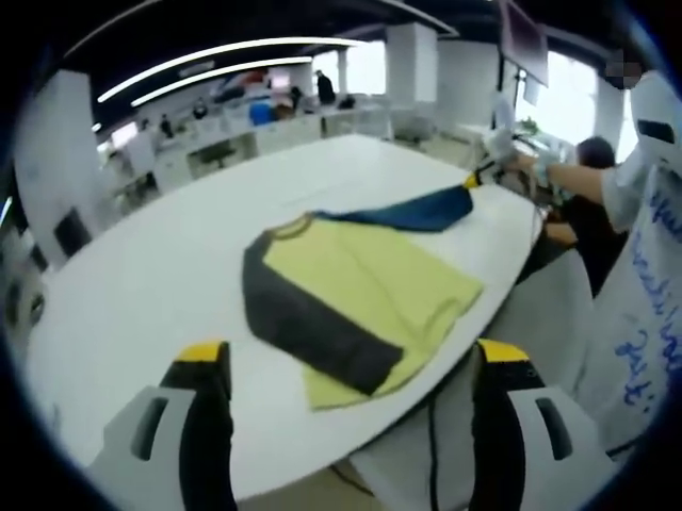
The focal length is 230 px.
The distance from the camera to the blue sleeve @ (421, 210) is 560 millimetres.
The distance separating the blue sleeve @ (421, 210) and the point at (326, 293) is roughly 334 millimetres.
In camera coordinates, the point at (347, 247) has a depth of 479 millimetres.
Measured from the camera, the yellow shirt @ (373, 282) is 404 millimetres away.
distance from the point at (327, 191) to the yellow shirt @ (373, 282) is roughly 392 millimetres
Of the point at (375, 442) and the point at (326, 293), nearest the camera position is the point at (375, 442).
